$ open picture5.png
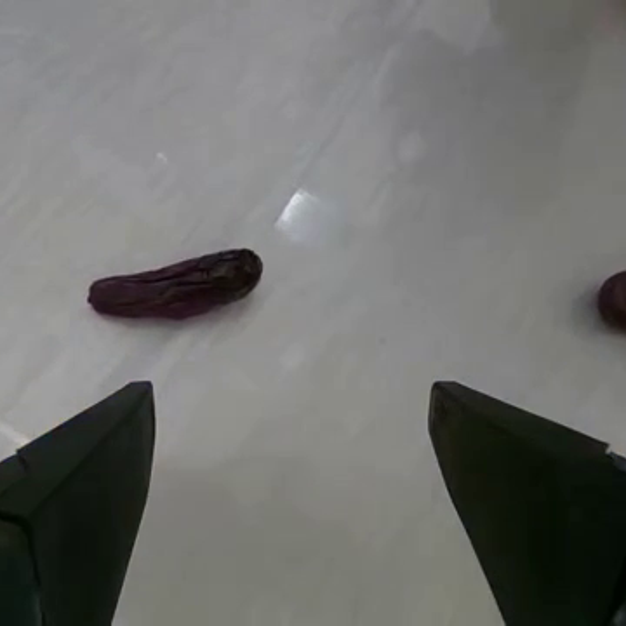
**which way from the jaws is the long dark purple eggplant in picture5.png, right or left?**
Left.

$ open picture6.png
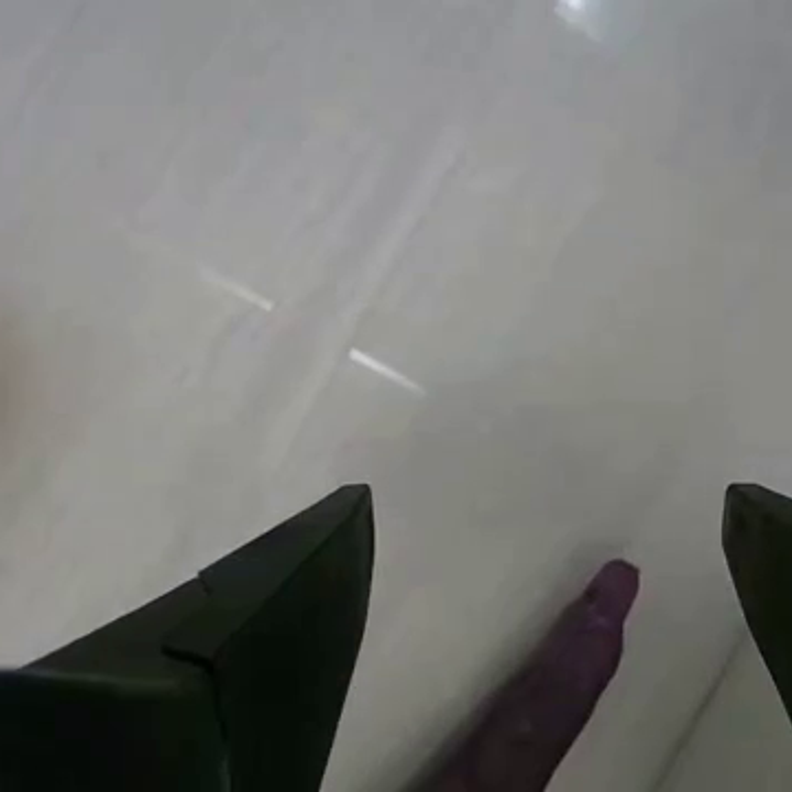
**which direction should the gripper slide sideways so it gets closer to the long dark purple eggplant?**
Right.

